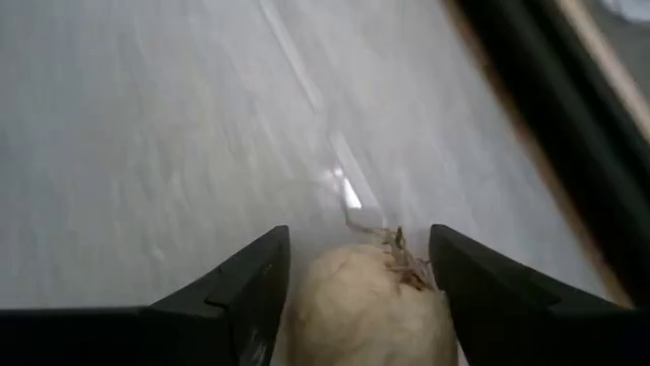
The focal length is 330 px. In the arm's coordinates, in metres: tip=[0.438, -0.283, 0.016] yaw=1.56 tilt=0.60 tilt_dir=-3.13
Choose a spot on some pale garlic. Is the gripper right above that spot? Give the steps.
Pale garlic: at (364, 310)
Spot straight below the gripper: (361, 241)
Offset right in the picture ≈ -0.001 m
Offset up in the picture ≈ -0.019 m
Picture right, in the arm's axes = (cos(yaw), sin(yaw)) = (cos(1.56), sin(1.56)) = (0.011, 1.000)
Picture up, in the arm's axes = (-sin(yaw), cos(yaw)) = (-1.000, 0.011)
Move = offset right * picture right + offset up * picture up = -0.001 * (0.011, 1.000) + (-0.019) * (-1.000, 0.011) = (0.019, -0.001) m
Target = tip + move = (0.438, -0.283) + (0.019, -0.001) = (0.457, -0.284) m
Length of the move = sqrt(0.019^2 + (-0.001)^2) = 0.019 m
Lined up (within 0.02 m)? 0.019 < 0.02, so yes
